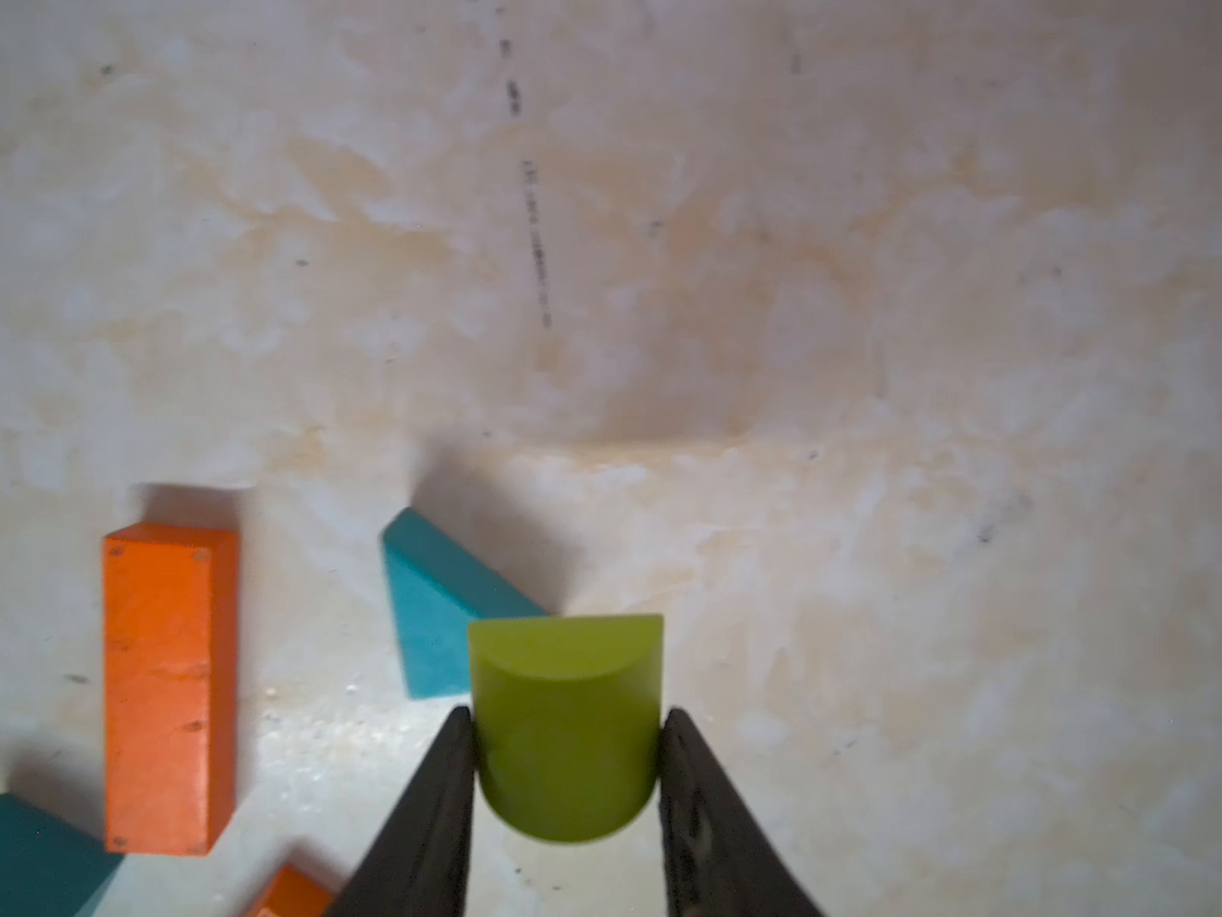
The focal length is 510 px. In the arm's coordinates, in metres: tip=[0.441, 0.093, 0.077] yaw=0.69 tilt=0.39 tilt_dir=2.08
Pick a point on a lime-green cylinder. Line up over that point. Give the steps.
Lime-green cylinder: pixel (564, 667)
Where the gripper would land: (550, 748)
Error right in the picture: about 0.002 m
Error up in the picture: about 0.018 m
Picture right, in the arm's axes = (cos(yaw), sin(yaw)) = (cos(0.69), sin(0.69)) = (0.771, 0.637)
Picture up, in the arm's axes = (-sin(yaw), cos(yaw)) = (-0.637, 0.771)
Move = error right * picture right + error up * picture up = 0.002 * (0.771, 0.637) + 0.018 * (-0.637, 0.771) = (-0.010, 0.015) m
Target = tip + move = (0.441, 0.093) + (-0.010, 0.015) = (0.431, 0.108) m
Length of the move = sqrt((-0.010)^2 + 0.015^2) = 0.018 m
Lined up before the move (within 0.02 m)? 0.018 < 0.02, so yes
